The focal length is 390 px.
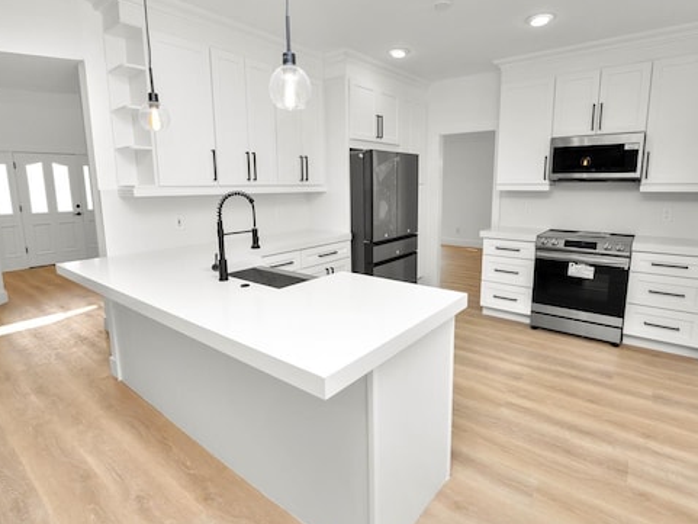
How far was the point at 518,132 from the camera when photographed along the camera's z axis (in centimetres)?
385

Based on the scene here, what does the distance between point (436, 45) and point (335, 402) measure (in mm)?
3286

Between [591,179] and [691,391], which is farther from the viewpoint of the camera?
[591,179]

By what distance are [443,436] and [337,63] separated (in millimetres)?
3368

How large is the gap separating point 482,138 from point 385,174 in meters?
4.85

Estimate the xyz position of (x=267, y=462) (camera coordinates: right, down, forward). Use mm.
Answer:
(-350, 866, 1770)

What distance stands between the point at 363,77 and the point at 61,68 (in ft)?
8.17

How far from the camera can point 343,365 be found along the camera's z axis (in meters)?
1.05

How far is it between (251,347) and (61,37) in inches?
109

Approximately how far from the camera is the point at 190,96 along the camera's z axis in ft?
9.59

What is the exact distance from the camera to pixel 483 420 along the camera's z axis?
2342 mm

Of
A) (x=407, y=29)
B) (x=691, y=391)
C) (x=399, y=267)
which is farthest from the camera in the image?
(x=399, y=267)

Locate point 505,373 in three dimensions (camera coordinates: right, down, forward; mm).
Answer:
(1147, 810, 2885)

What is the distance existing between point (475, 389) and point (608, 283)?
1.58 metres

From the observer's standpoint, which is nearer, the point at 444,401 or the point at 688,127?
the point at 444,401

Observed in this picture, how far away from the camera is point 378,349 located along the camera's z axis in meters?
1.17

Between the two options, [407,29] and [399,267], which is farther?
[399,267]

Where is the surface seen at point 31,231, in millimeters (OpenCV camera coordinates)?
(-5200, -513, 6629)

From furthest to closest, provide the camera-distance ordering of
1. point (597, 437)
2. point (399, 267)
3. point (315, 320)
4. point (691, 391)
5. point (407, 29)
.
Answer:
point (399, 267) → point (407, 29) → point (691, 391) → point (597, 437) → point (315, 320)

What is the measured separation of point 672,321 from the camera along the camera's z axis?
3.08m

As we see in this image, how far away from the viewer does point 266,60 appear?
334 centimetres

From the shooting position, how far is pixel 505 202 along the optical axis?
4336 millimetres

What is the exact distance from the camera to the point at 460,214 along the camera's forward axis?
8509 mm
